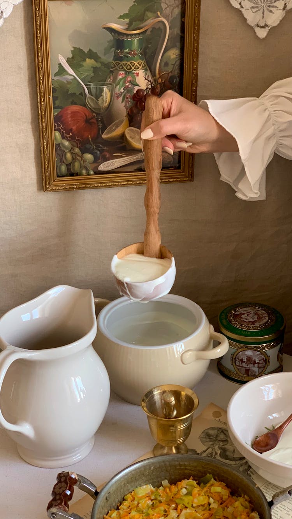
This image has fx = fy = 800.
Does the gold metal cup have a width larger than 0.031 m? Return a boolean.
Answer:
true
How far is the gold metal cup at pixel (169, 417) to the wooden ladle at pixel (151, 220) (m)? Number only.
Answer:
0.3
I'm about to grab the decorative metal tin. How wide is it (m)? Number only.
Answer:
0.1
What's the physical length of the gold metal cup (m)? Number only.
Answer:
0.1
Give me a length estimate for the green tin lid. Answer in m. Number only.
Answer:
0.1
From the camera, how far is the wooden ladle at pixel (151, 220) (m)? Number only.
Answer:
1.1
